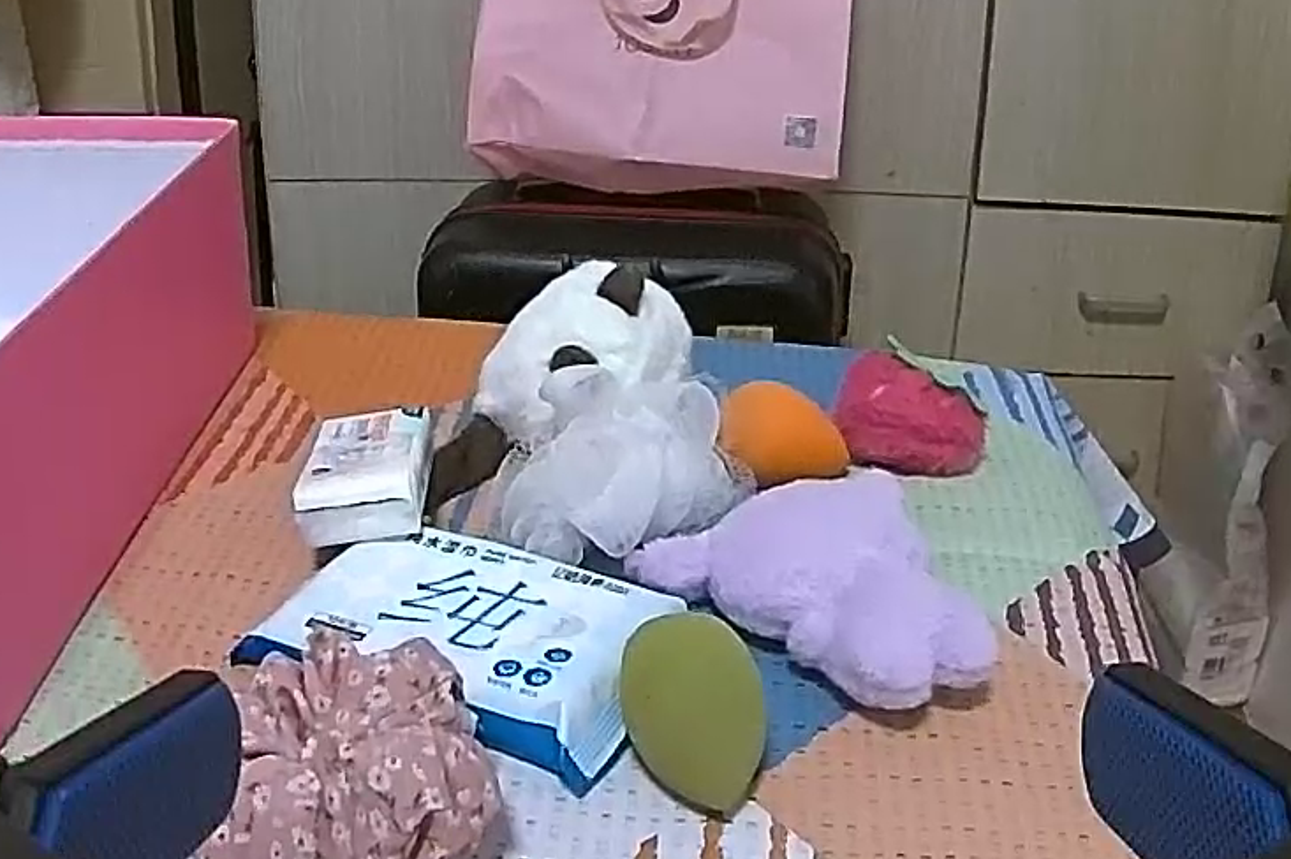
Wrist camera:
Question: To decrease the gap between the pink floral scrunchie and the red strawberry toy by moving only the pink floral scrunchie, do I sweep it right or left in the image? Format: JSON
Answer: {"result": "right"}

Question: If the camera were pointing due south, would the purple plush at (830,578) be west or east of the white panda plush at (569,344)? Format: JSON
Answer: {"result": "west"}

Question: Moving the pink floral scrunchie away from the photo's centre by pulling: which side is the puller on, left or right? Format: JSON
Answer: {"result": "left"}

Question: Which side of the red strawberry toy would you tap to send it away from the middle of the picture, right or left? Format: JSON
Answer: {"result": "left"}

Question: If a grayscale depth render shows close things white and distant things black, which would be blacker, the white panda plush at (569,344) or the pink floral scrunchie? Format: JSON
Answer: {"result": "the white panda plush"}

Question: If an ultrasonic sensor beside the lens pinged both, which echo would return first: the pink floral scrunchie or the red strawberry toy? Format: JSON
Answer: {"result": "the pink floral scrunchie"}

